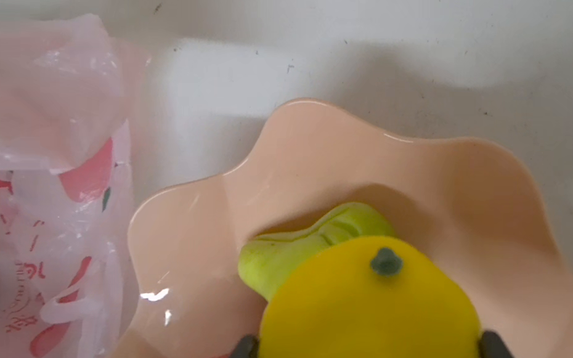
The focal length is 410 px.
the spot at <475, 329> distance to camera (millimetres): 86
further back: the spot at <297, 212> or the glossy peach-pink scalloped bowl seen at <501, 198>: spot at <297, 212>
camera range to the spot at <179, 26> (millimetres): 320
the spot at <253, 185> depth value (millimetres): 235
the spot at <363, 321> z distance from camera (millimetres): 83
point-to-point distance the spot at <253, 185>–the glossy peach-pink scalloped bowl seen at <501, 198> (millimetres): 129
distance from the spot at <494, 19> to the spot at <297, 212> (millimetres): 155
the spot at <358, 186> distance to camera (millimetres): 211
